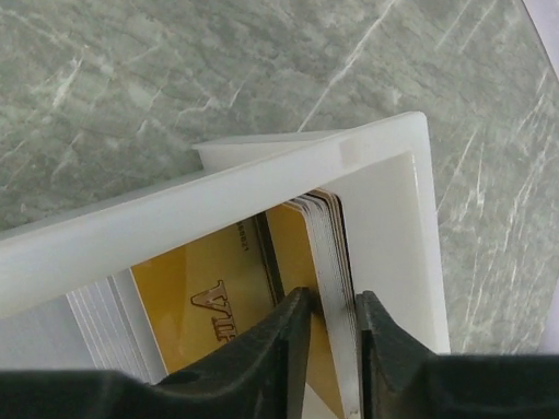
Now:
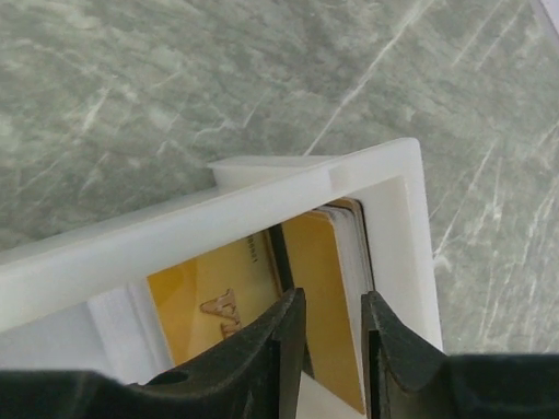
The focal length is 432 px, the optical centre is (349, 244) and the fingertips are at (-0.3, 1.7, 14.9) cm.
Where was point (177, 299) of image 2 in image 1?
[165, 292]
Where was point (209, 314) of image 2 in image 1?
[200, 307]
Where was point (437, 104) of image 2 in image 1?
[422, 87]
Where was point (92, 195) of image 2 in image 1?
[66, 179]
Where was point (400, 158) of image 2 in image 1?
[409, 132]
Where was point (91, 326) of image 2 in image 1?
[71, 322]
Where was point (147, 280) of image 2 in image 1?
[131, 270]
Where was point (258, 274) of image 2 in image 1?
[250, 264]
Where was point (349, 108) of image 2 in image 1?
[337, 89]
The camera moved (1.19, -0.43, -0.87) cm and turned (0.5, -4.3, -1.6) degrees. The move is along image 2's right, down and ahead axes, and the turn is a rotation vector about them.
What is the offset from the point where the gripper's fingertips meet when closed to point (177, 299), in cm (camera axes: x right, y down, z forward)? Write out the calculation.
Match in image 1: (165, 292)
Lens distortion: small
Without the rotation = (165, 292) rotated by (-0.5, 4.3, 1.6) degrees = (201, 290)
Disparity in x = 201 - 177 = 24 px
Pixels from centre = 201 - 349 = -148 px
Depth = (focal length * move right - pixels from centre * move ahead) / disparity = (432 * 1.19 - (-148) * (-0.87)) / 24 = (514.08 - 128.76) / 24 = 385.32 / 24 = 16.1 cm
Right of the camera = (x - centre x) * depth / focal length = (177 - 349) * 16.1 / 432 = -6.4 cm
Down from the camera = (y - centre y) * depth / focal length = (299 - 244) * 16.1 / 432 = 2.0 cm
From the fingertips = (right, down, depth) - fingertips = (-6.4, 2.0, 16.1) - (-0.3, 1.7, 14.9) = (-6.1, 0.3, 1.2) cm
Between the fingers? no
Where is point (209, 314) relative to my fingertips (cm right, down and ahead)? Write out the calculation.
Match in image 1: (200, 307)
Lens distortion: small
Without the rotation = (200, 307) rotated by (-0.5, 4.3, 1.6) degrees = (234, 306)
Disparity in x = 234 - 209 = 25 px
Pixels from centre = 234 - 349 = -115 px
Depth = (focal length * move right - pixels from centre * move ahead) / disparity = (432 * 1.19 - (-115) * (-0.87)) / 25 = (514.08 - 100.05) / 25 = 414.03 / 25 = 16.6 cm
Right of the camera = (x - centre x) * depth / focal length = (209 - 349) * 16.6 / 432 = -5.4 cm
Down from the camera = (y - centre y) * depth / focal length = (314 - 244) * 16.6 / 432 = 2.7 cm
From the fingertips = (right, down, depth) - fingertips = (-5.4, 2.7, 16.6) - (-0.3, 1.7, 14.9) = (-5.1, 1.0, 1.7) cm
Between the fingers? no
